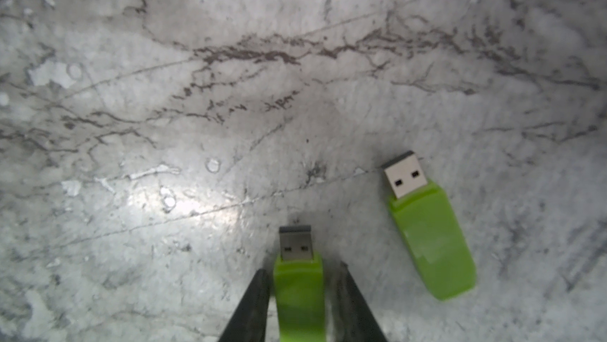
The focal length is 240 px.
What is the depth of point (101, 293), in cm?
10.1
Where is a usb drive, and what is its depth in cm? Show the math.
Position in the image: (420, 207)
Edge pixels: (396, 158), (460, 293)
Span in pixels = √((460 - 396)² + (293 - 158)²) = 149 px
True span ≈ 5.5 cm
Depth = focal length · true span / span in pixels = 240 · 5.5 / 149 = 8.9 cm
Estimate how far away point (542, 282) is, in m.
0.097
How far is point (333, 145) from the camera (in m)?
0.086
